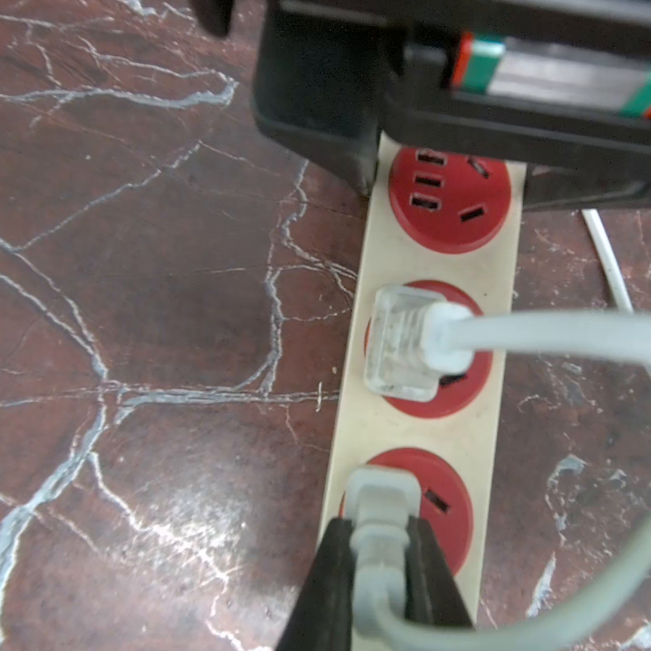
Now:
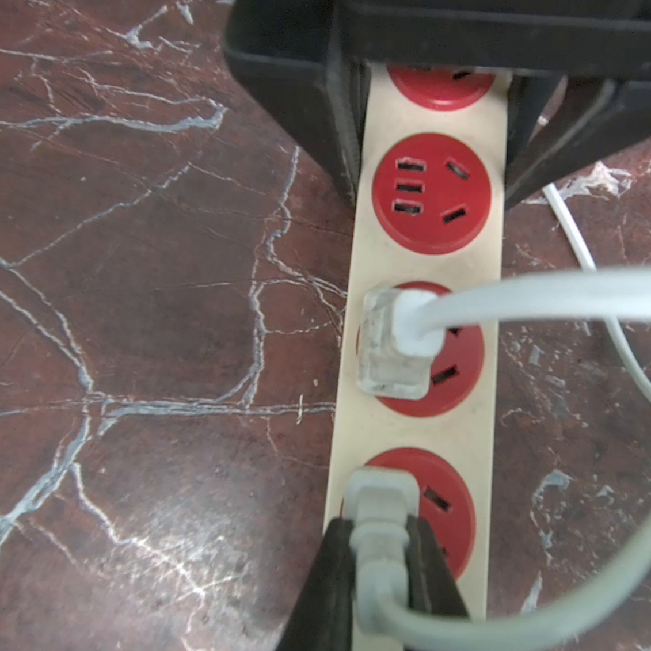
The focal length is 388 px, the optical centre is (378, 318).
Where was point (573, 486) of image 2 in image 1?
[587, 470]
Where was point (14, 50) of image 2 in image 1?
[7, 15]
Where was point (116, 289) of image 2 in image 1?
[127, 275]
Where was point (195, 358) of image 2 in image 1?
[212, 345]
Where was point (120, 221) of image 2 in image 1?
[129, 203]
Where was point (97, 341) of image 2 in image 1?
[110, 328]
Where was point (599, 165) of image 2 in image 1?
hidden
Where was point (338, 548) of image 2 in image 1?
on the gripper
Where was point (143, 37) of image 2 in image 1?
[146, 3]
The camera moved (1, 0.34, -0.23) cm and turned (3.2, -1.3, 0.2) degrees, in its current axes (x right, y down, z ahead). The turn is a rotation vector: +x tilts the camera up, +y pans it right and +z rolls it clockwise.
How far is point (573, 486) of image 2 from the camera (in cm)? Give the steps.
In image 1: (587, 470)
Lens distortion: small, but non-square pixels can throw off triangulation
Estimated depth ≈ 14.3 cm
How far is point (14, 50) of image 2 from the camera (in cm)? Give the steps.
In image 1: (7, 15)
Lens distortion: small, but non-square pixels can throw off triangulation
Estimated depth ≈ 14.6 cm
